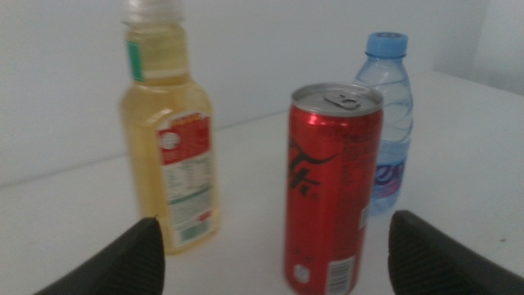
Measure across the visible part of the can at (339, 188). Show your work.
Actual size ≈ 5.2 cm
Edge pixels: (287, 187), (371, 190)
Size in the image = √((371 − 287)² + (190 − 187)²) = 84 px
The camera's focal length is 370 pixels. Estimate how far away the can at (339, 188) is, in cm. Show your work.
Distance from the camera = focal length × actual size ÷ size in the image = 370 × 5.2 ÷ 84 = 22.9 cm
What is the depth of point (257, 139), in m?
0.508
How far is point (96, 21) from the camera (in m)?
0.397
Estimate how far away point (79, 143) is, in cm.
44.7
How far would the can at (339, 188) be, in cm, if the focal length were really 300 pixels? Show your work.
Distance from the camera = focal length × actual size ÷ size in the image = 300 × 5.2 ÷ 84 = 18.6 cm
